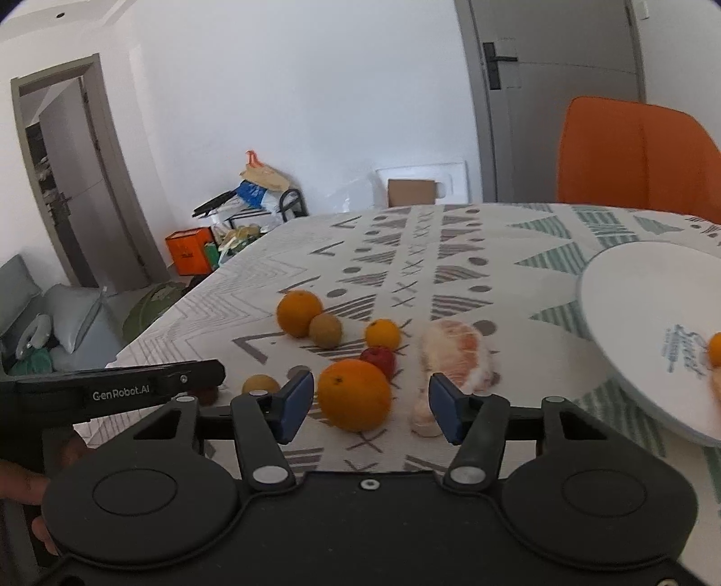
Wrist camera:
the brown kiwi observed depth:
24 cm
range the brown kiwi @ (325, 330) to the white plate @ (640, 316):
24 cm
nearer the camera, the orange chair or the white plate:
the white plate
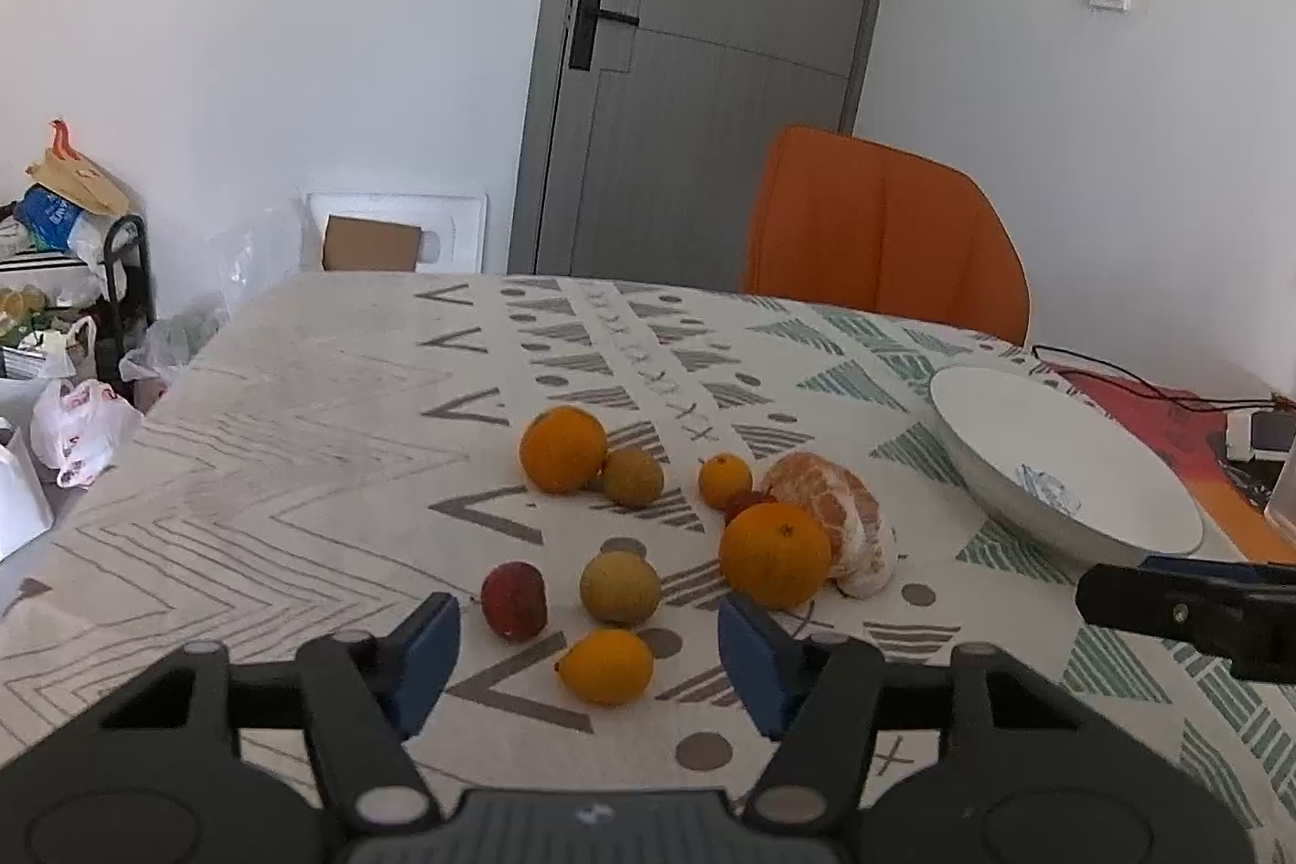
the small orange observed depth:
20 cm
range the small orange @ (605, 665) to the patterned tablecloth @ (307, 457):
17 cm
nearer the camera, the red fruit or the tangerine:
the red fruit
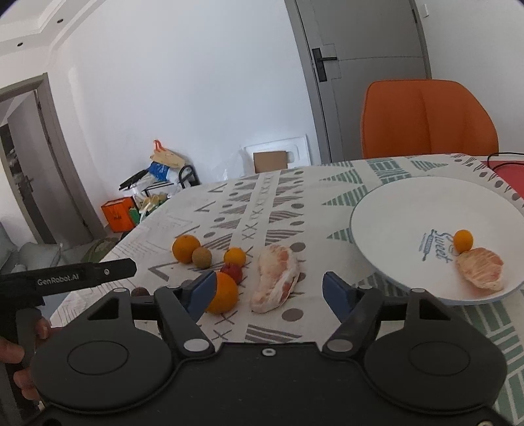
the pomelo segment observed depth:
22 cm
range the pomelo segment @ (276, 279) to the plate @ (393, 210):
16 cm
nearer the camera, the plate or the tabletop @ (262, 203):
the plate
